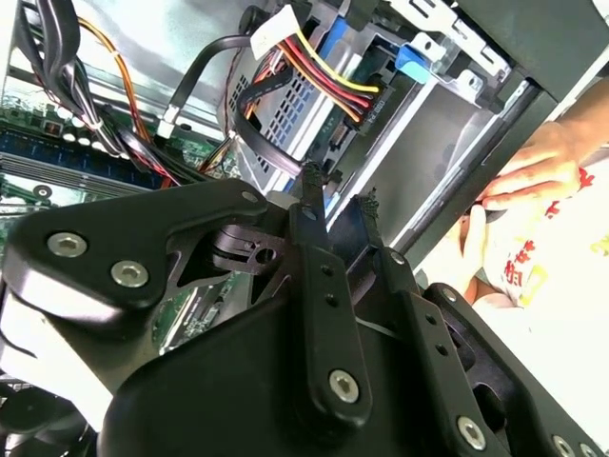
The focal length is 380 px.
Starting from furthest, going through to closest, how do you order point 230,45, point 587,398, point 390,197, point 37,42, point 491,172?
point 587,398 → point 390,197 → point 230,45 → point 491,172 → point 37,42

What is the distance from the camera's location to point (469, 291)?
2.284 feet

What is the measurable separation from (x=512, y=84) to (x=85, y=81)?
21.0cm

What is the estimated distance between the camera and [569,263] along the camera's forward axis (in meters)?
0.57

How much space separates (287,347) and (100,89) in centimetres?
26.4

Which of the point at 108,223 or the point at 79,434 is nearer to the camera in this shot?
the point at 108,223

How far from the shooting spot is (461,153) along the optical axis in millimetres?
204

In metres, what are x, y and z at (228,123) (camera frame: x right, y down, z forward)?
(-0.052, -0.073, 0.266)

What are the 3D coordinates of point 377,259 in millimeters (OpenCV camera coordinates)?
(24, 11, 123)

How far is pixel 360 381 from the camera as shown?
0.07m

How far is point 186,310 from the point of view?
0.32m

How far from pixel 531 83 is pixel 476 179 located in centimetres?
5.3

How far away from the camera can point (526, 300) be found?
0.62m

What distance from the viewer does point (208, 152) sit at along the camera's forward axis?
0.31 m

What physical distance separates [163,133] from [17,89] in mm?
97

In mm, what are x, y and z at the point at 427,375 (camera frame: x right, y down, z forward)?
(25, 30, 75)

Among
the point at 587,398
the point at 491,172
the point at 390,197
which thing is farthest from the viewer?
the point at 587,398

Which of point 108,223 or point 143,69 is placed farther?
point 143,69

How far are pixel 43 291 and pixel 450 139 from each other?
22.5 centimetres

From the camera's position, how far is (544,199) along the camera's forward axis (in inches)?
16.67

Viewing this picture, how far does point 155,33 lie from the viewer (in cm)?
25.9

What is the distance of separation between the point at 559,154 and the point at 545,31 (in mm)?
306

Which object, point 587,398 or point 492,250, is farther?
point 492,250
